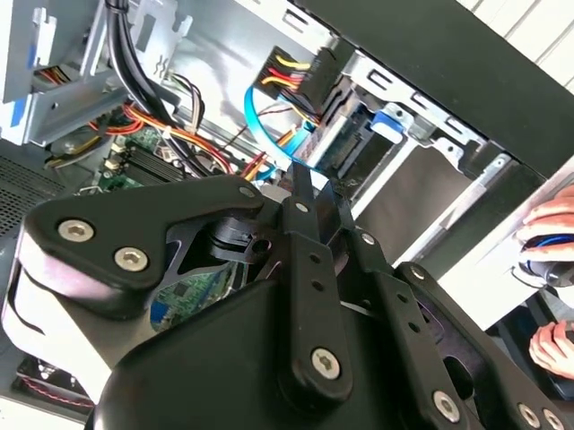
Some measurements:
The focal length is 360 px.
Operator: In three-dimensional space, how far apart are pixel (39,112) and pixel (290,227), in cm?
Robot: The distance is about 18.0 centimetres.
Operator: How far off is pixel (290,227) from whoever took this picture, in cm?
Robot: Close to 10.6 centimetres.
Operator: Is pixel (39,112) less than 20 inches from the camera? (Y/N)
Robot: Y
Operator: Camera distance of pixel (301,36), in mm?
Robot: Close to 159 millimetres.
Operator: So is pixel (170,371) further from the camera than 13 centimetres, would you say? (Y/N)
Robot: N
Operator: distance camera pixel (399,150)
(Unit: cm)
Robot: Around 20.0 centimetres.
